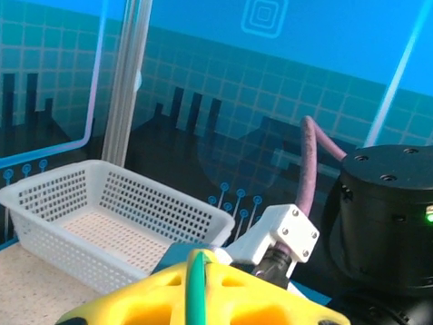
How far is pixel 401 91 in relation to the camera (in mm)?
589

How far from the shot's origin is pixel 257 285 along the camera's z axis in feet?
0.256

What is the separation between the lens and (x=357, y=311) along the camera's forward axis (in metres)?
0.188

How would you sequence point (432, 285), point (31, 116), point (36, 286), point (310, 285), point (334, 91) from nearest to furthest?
point (432, 285), point (36, 286), point (31, 116), point (334, 91), point (310, 285)

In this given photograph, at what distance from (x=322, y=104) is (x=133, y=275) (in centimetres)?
42.8

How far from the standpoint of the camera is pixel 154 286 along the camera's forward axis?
77 millimetres

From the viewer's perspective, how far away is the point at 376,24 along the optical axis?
1.900 ft

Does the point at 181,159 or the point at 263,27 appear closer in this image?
the point at 263,27

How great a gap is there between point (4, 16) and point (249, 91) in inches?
16.61

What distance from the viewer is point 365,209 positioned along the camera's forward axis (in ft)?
0.560

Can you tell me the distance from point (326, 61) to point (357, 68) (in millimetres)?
52

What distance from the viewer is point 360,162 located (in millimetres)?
188

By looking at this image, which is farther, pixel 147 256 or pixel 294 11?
pixel 147 256

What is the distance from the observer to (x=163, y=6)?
704mm

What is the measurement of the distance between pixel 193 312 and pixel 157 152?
2.404 ft

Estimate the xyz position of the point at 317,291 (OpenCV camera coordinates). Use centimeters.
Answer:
(20.1, 25.6, 71.7)

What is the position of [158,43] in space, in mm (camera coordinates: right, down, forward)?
(-122, -250, 726)
